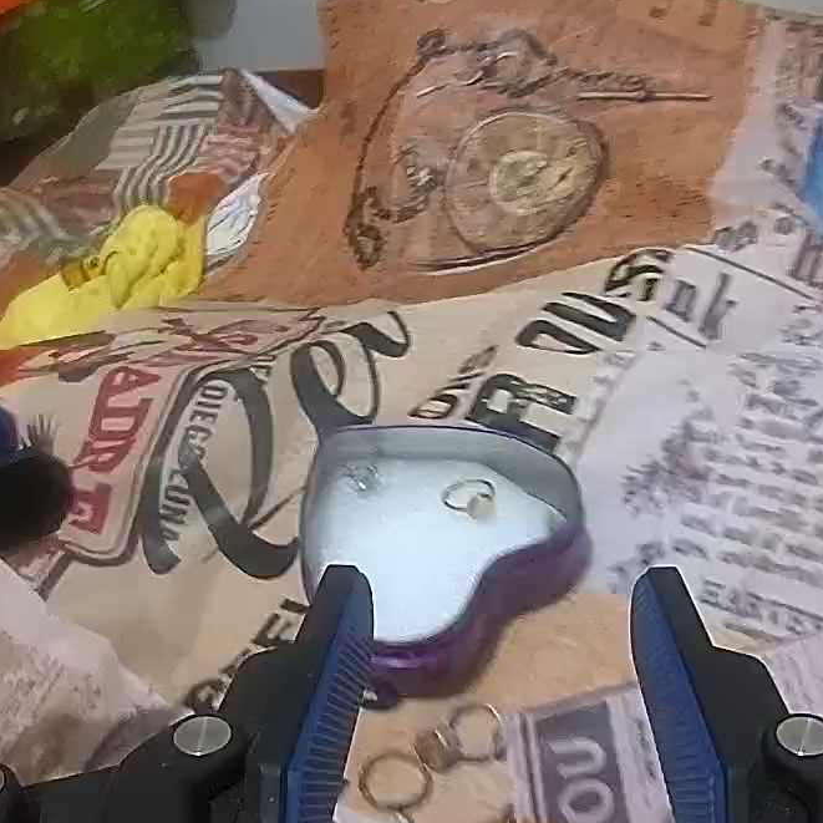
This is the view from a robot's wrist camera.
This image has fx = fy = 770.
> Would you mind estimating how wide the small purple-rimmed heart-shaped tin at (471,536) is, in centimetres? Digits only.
9.9
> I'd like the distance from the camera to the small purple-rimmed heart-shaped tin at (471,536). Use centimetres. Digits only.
26.1
